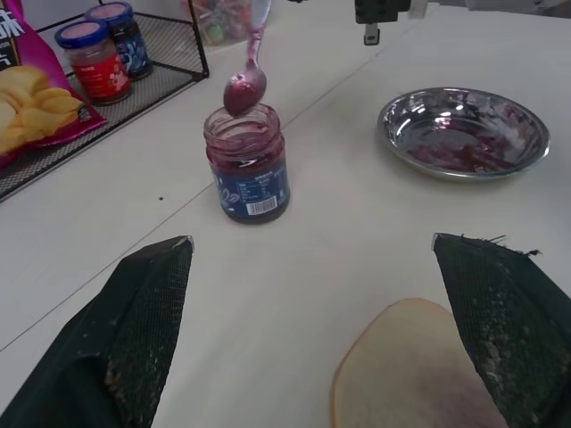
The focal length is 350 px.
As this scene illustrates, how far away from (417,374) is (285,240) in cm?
12.9

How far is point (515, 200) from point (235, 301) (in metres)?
0.229

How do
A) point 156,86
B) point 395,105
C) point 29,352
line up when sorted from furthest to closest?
point 156,86 > point 395,105 > point 29,352

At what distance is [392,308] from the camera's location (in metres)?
0.214

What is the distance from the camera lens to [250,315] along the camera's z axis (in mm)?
231

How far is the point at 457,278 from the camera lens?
3.57 inches

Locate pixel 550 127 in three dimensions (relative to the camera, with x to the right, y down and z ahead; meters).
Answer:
(0.254, -0.086, 0.333)

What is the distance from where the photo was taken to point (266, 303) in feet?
0.773

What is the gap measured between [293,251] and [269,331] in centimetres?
6.4

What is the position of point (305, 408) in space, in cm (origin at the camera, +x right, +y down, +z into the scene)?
(1.1, 10.4, 19.0)

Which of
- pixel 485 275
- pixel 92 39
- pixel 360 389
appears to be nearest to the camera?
pixel 485 275

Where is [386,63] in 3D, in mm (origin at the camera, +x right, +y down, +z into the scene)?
(131, -198, 453)

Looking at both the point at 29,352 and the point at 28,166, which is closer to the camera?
the point at 29,352

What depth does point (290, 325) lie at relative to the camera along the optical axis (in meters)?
0.224

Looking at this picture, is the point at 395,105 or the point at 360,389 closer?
the point at 360,389

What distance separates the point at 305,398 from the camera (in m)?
0.194

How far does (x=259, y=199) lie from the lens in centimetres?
26.2

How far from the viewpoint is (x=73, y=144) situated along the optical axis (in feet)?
1.259

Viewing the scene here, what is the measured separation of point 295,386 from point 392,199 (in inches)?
6.44

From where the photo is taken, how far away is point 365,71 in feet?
1.453

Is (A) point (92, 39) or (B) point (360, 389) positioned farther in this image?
(A) point (92, 39)

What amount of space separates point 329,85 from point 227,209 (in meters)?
0.236

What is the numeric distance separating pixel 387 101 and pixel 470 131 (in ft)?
0.321
